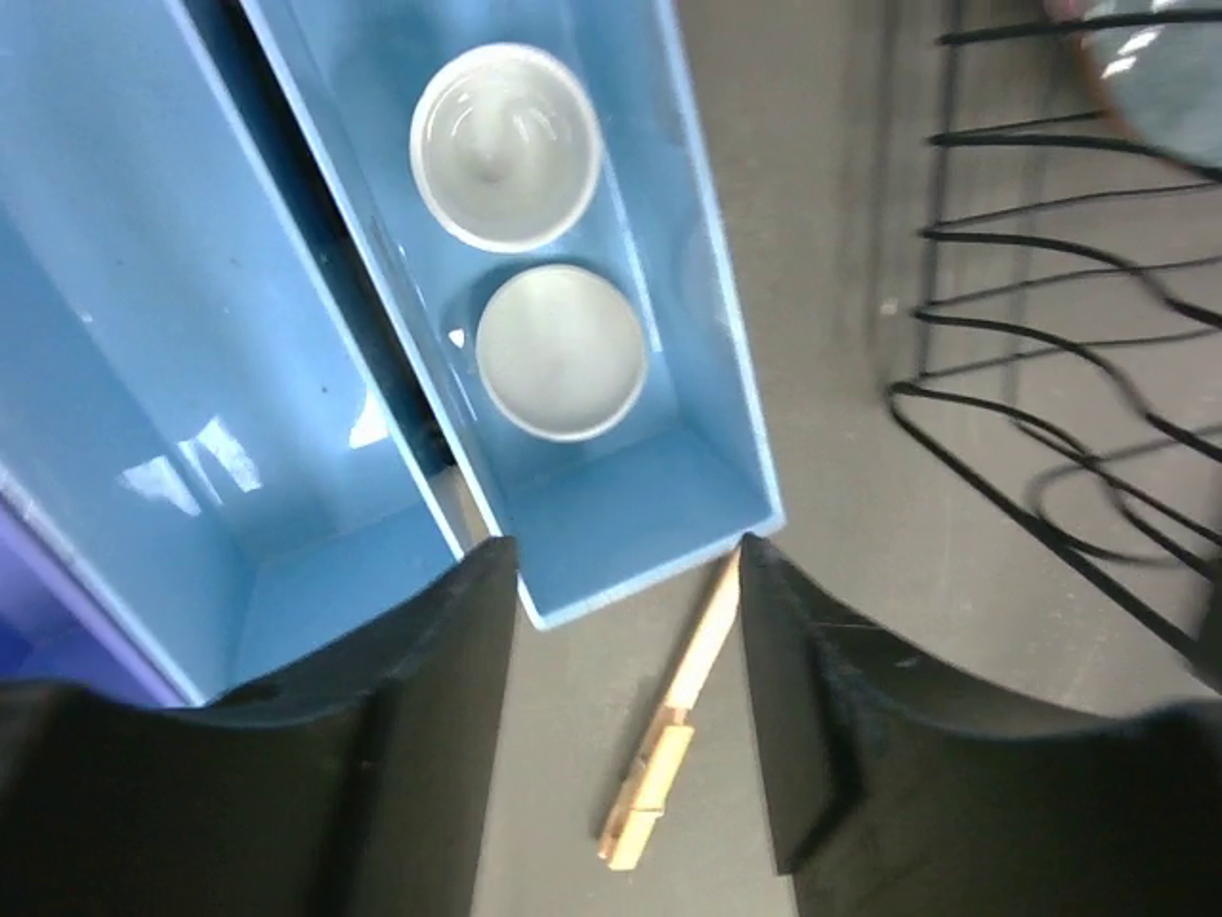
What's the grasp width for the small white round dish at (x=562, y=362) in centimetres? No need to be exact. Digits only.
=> 5
